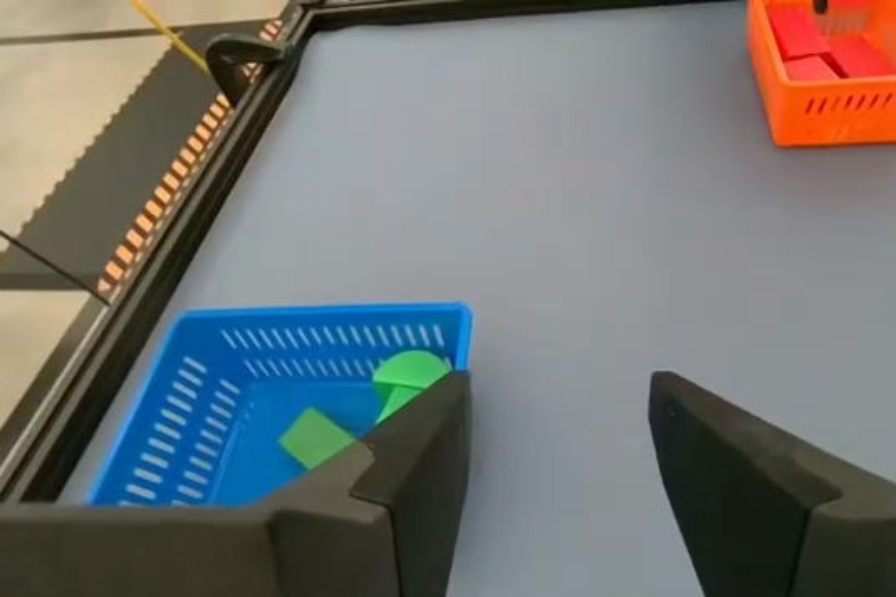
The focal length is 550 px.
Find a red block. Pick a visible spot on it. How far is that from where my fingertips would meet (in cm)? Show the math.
Where the fingertips would meet: at (563, 402), depth ≈ 11.0 cm
Red block: at (861, 61), depth ≈ 37.7 cm
Ahead = object depth - fingertip depth = 37.7 - 11.0 = 26.7 cm
Right of the fingertips ≈ 23.4 cm
Down from the fingertips ≈ -19.2 cm
Straight-line distance = √(ahead² + right² + down²) = √(26.7² + 23.4² + (-19.2)²) = 40.4 cm
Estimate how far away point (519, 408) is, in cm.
28.0
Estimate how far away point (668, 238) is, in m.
0.331
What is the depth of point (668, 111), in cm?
39.7
